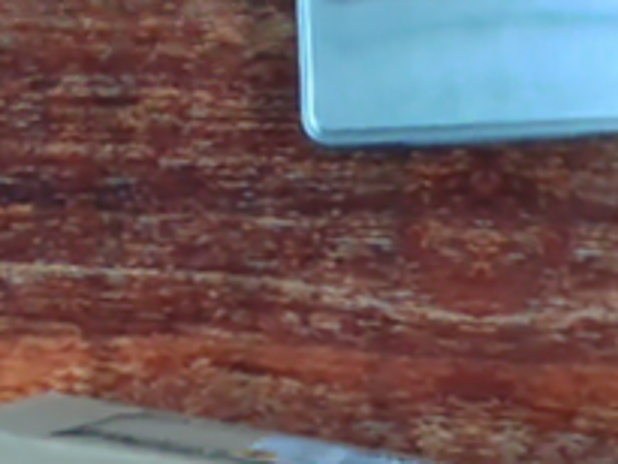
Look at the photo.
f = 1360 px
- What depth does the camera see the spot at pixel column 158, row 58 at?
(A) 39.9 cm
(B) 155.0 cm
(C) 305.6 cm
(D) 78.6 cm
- A
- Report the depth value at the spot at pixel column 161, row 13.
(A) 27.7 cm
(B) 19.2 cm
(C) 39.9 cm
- C
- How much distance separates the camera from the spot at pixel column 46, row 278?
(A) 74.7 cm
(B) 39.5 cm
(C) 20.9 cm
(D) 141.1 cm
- B
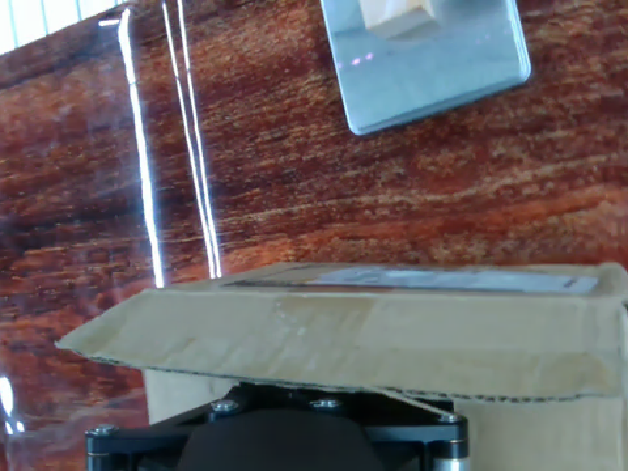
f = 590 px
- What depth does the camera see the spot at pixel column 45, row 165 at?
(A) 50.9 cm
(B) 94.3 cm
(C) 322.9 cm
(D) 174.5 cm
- A
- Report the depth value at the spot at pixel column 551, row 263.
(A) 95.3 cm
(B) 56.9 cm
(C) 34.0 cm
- C
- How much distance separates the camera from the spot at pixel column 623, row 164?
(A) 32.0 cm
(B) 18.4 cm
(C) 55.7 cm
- A
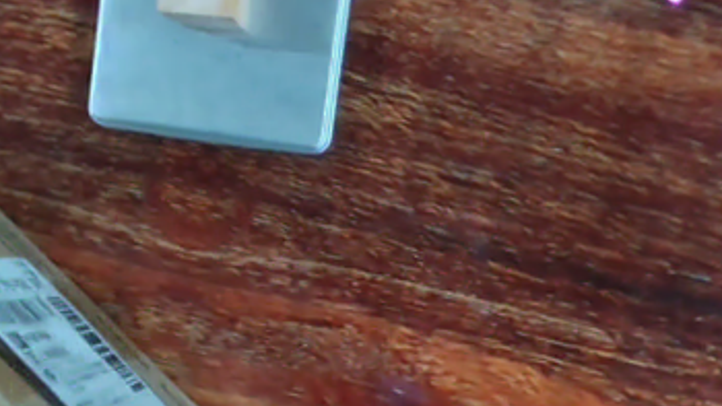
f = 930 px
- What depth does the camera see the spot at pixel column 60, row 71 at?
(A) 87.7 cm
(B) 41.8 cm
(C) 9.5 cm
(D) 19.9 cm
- B
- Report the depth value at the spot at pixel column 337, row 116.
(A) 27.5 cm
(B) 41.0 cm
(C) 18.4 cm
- B
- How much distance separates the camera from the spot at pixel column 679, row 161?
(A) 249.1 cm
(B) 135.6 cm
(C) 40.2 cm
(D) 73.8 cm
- C
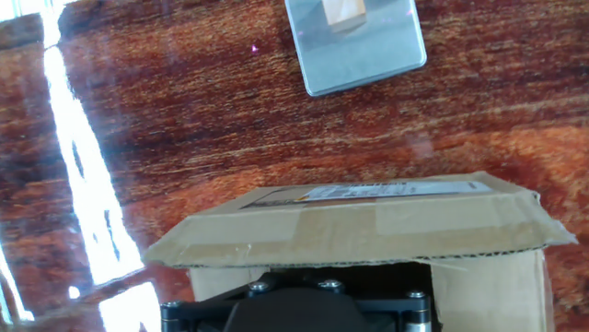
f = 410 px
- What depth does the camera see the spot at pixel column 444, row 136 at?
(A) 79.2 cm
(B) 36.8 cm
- B
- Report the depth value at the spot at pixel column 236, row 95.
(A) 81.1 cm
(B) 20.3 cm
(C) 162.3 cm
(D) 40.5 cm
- D
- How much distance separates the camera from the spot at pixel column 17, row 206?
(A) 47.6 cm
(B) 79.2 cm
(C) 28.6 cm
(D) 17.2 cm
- A
